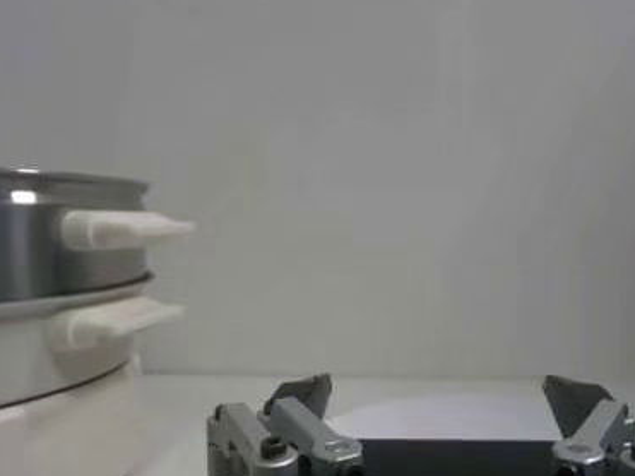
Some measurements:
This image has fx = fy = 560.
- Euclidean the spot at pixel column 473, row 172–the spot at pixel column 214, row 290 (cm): 35.0
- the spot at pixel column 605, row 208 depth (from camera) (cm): 63.5
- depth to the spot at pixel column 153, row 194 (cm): 73.1
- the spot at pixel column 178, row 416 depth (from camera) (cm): 58.1
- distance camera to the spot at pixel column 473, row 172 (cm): 65.9
